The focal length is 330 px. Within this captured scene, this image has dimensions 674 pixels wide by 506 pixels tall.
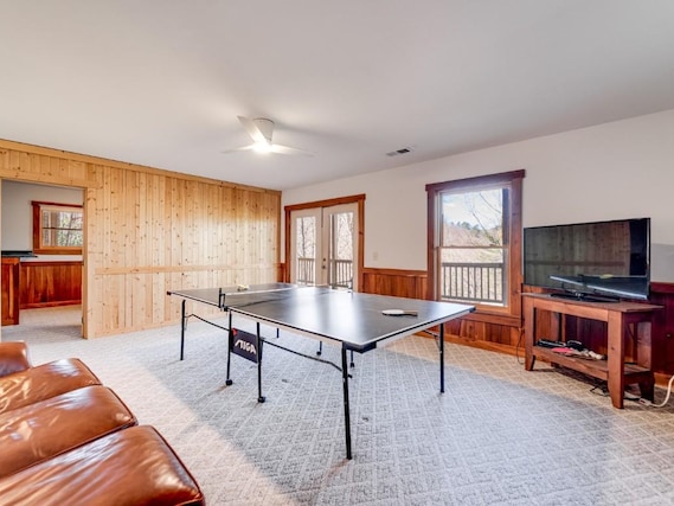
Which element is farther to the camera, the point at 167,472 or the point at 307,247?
the point at 307,247

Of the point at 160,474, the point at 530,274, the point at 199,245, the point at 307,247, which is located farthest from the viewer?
the point at 307,247

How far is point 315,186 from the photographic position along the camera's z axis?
6088 mm

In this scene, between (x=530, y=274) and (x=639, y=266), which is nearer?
(x=639, y=266)

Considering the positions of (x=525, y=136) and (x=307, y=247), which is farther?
(x=307, y=247)

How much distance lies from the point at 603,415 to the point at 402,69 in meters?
2.88

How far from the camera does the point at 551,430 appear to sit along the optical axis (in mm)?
2251

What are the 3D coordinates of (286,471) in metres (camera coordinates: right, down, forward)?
(-0.29, 1.20, 1.78)

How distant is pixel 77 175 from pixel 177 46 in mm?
3219

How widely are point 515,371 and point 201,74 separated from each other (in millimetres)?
3812

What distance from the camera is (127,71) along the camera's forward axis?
2.22m

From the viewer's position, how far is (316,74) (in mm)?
2327

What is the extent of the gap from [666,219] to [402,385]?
9.07 feet

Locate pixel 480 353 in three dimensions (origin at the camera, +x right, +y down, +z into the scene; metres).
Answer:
(1.66, 1.18, 3.90)

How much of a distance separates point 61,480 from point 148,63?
7.67 feet

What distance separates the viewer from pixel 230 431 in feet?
6.99

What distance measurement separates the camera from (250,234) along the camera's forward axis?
20.2ft

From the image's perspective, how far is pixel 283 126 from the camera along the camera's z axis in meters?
3.23

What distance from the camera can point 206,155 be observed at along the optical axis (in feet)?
13.8

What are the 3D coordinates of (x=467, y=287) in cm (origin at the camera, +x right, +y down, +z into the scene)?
(190, 51, 489)

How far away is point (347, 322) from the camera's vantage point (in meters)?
2.07

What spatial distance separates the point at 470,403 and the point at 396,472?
1.09m

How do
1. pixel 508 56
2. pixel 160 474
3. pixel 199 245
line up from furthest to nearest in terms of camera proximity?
pixel 199 245
pixel 508 56
pixel 160 474
